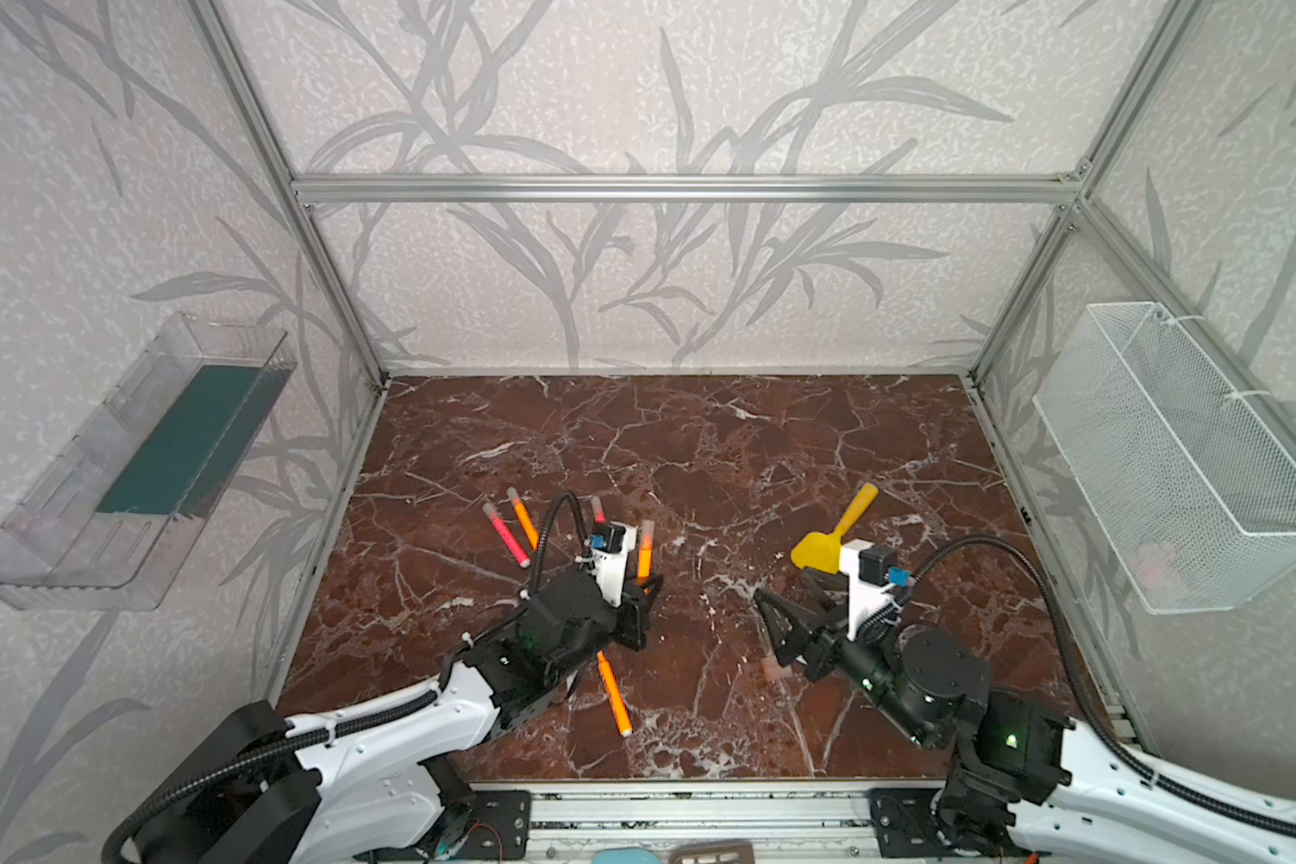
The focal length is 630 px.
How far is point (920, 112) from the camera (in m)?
0.91
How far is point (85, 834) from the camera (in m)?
0.64
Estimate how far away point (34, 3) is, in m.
0.59
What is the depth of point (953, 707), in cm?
54.0
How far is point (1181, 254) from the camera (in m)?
0.82
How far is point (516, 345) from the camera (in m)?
1.24
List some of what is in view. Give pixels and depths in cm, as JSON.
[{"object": "white wire mesh basket", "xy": [1205, 500], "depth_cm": 63.4}]
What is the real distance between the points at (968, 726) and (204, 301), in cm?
97.9
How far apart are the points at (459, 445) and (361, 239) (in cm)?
37.8
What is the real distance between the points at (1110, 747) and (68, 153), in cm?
109.5
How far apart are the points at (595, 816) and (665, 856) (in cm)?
9.4
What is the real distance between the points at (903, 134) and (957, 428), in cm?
52.6
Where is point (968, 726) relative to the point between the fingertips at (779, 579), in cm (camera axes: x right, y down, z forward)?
12.4, 8.2, -17.5
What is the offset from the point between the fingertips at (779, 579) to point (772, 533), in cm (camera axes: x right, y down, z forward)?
5.0, -0.2, 30.6
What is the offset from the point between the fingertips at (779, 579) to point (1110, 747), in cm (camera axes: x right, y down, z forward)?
23.6, 9.4, -18.6
